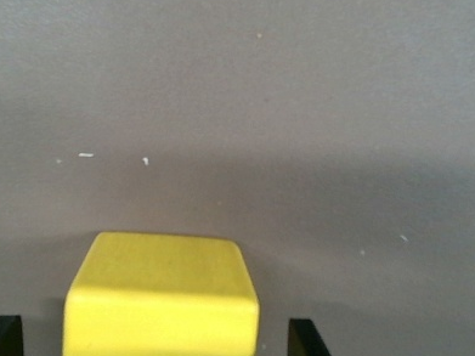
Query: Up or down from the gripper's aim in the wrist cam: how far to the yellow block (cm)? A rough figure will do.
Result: Up 3 centimetres.
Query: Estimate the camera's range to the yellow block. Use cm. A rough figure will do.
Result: 12 centimetres.
